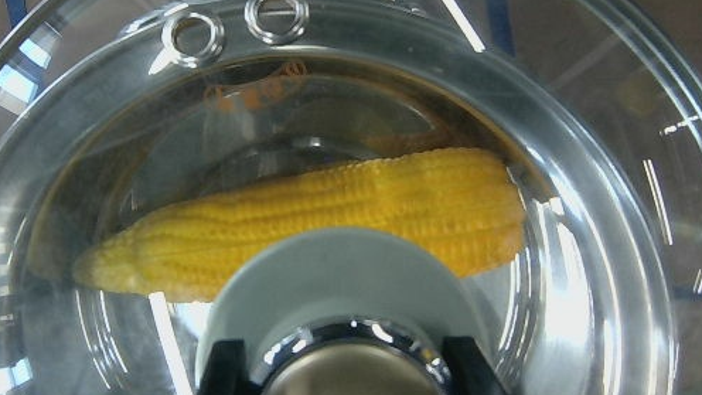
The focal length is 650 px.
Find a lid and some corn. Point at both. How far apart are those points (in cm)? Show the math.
Lid: pixel (51, 259), depth ≈ 22.9 cm
Corn: pixel (305, 215), depth ≈ 24.8 cm
Gap across the image ≈ 9.0 cm
Depth gap = 24.8 - 22.9 = 1.9 cm
Distance = √(gap across the image² + depth gap²) = √(9.0² + 1.9²) = 9.2 cm
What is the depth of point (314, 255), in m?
0.161
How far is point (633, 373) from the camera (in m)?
0.211
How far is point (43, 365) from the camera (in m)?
0.226
